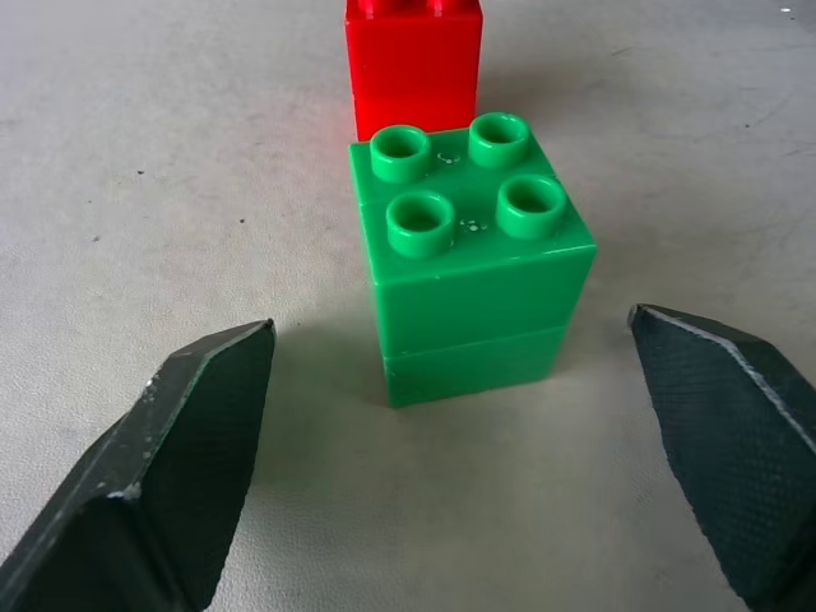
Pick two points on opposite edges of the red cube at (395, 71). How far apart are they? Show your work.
True size ≈ 3.0 cm
Endpoints: (349, 71), (478, 71)
Apparent size = 478 - 349 = 129 px
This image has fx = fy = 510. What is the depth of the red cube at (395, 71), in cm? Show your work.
Depth = focal length × true size / apparent size = 510 × 3.0 / 129 = 11.9 cm
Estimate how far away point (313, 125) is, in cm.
14.5
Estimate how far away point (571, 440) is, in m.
0.088
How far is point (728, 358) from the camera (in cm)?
6.9
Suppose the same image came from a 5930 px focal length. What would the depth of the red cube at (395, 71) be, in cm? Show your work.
Depth = focal length × true size / apparent size = 5930 × 3.0 / 129 = 137.9 cm
